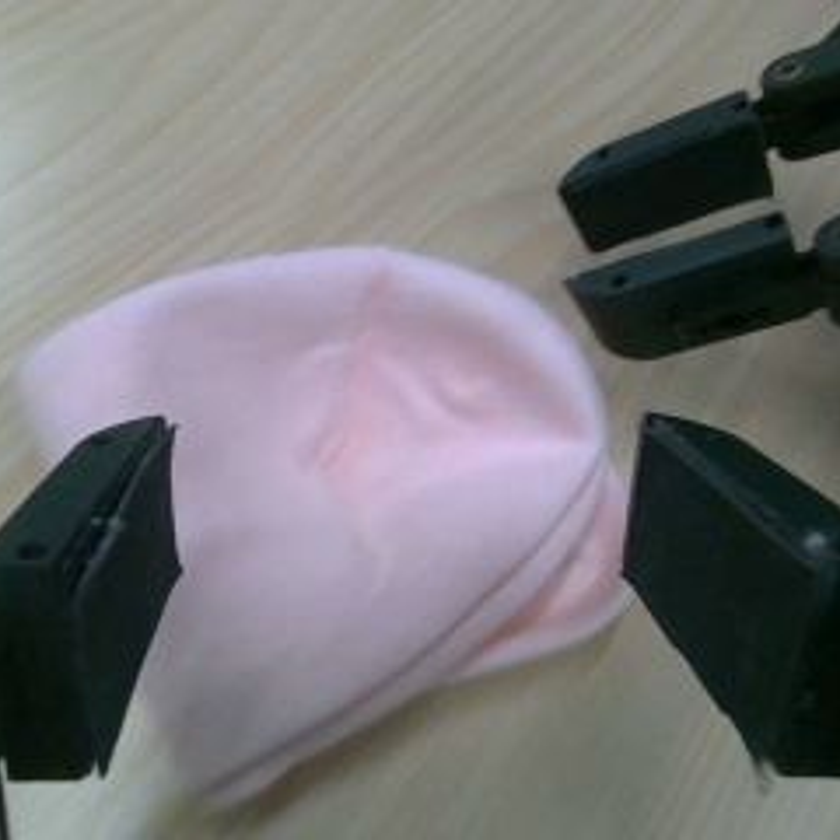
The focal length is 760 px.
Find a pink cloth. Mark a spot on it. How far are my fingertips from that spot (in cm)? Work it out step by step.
Where the fingertips would meet: at (394, 470), depth ≈ 11.4 cm
Pink cloth: at (397, 488), depth ≈ 13.5 cm
Forward = object depth - fingertip depth = 13.5 - 11.4 = 2.1 cm
Right of the fingertips ≈ 0.2 cm
Down from the fingertips ≈ 0.4 cm
Total distance = √(forward² + right² + down²) = √(2.1² + 0.2² + 0.4²) = 2.1 cm
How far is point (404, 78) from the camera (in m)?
0.22
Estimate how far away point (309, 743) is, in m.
0.11
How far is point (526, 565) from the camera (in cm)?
12.3
